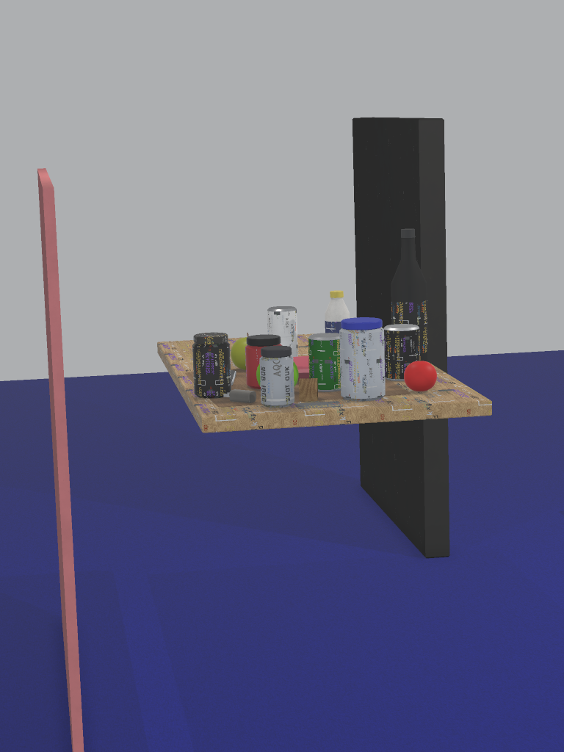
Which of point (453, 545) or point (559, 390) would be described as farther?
point (559, 390)

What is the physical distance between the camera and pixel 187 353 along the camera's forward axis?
12.408ft

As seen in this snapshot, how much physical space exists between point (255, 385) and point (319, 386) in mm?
141

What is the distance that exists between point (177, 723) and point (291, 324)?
35.43 inches

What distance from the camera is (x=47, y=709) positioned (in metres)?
3.48

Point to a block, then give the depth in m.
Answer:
(308,389), 3.125 m

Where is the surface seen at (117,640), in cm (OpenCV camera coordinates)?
(-40.0, 64.1, 391.6)

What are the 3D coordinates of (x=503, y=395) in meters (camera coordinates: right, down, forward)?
(0.958, 0.084, 6.976)

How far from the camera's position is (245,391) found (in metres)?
3.13

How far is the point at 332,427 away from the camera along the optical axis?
6.39 m

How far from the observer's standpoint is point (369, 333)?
10.119 ft

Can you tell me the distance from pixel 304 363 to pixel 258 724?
772mm

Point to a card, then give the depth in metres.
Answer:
(319, 405), 3.083 metres

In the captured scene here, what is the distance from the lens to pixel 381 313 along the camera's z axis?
4.92 metres

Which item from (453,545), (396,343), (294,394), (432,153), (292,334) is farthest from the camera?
(453,545)

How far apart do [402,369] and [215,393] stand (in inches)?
15.83

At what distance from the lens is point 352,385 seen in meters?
3.10

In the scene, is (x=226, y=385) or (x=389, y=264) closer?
(x=226, y=385)

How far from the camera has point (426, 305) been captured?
11.233ft
